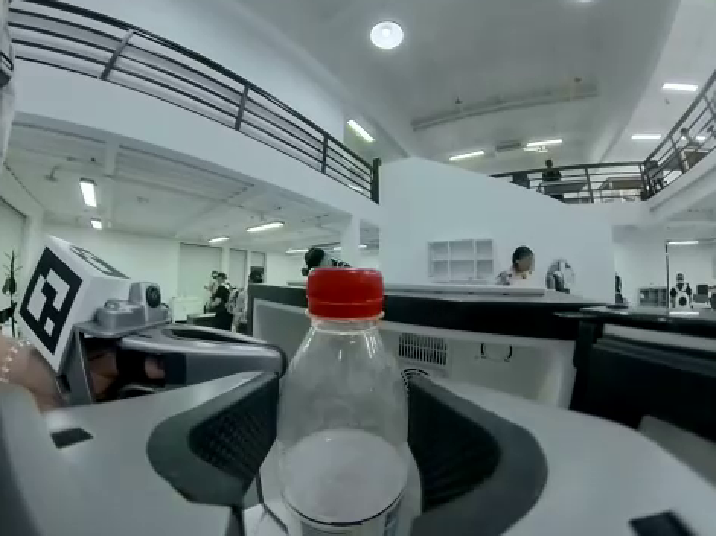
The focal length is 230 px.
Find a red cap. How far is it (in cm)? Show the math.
Location: (342, 294)
Edge pixels: (345, 268), (345, 319)
Apparent size = 319 - 268 = 51 px
Physical size ≈ 2.1 cm
Depth = focal length × physical size / apparent size = 230 × 2.1 / 51 = 9.5 cm
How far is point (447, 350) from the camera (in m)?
0.343
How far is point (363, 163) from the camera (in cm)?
464.2
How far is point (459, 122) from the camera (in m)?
5.816
